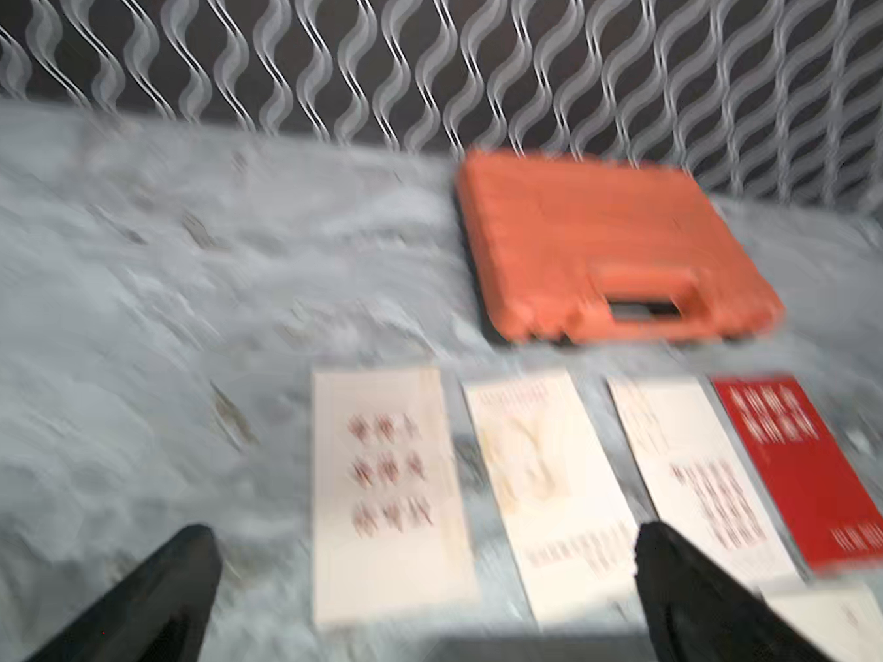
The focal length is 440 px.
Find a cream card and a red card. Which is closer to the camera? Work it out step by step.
Cream card: pixel (394, 559), depth ≈ 25.9 cm
Red card: pixel (838, 527), depth ≈ 33.2 cm
Depths: 25.9 < 33.2
Closer to the camera: cream card
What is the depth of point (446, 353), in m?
0.35
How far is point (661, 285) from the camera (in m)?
0.38
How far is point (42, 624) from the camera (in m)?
0.21
